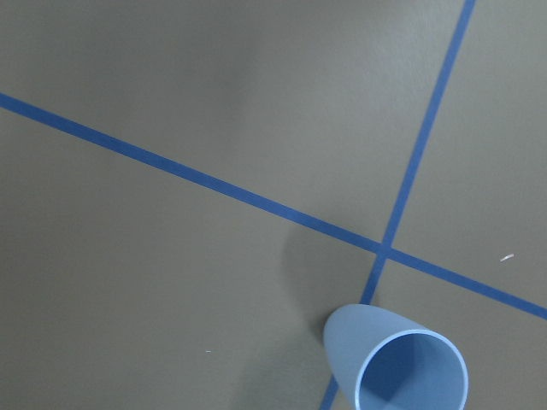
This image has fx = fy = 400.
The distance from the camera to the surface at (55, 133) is 31 centimeters.
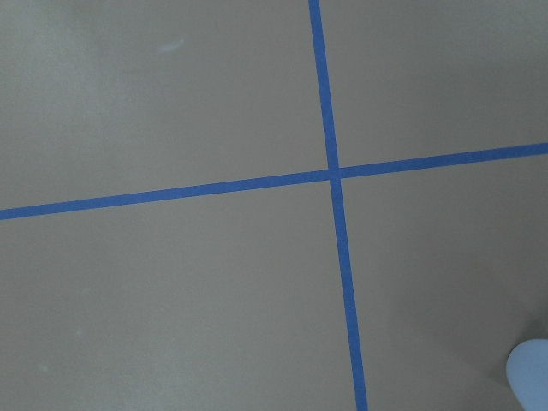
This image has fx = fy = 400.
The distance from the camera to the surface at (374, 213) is 36 centimeters.
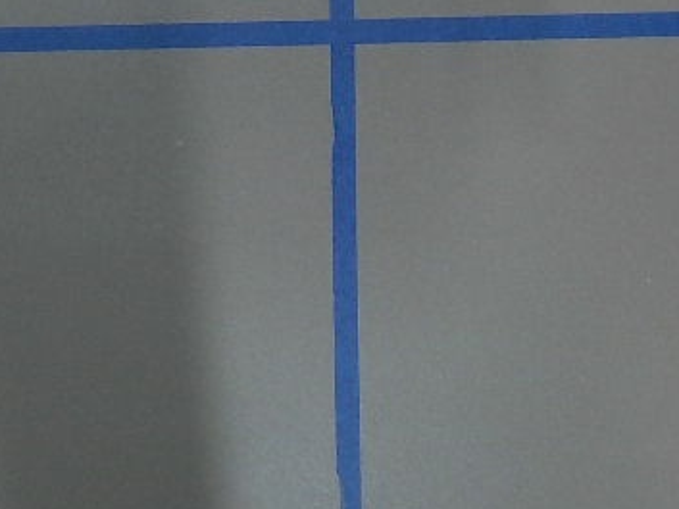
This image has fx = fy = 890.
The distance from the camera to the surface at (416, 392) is 37 centimeters.
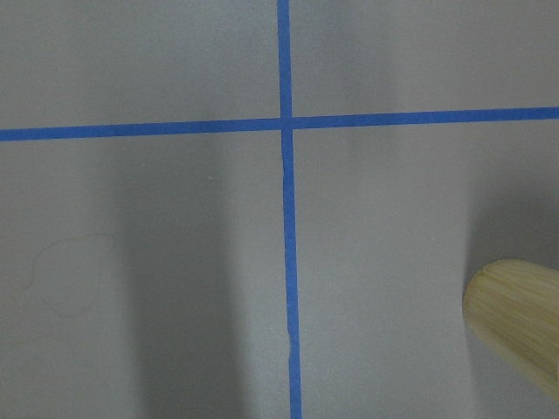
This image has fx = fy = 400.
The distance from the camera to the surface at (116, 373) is 36 centimeters.
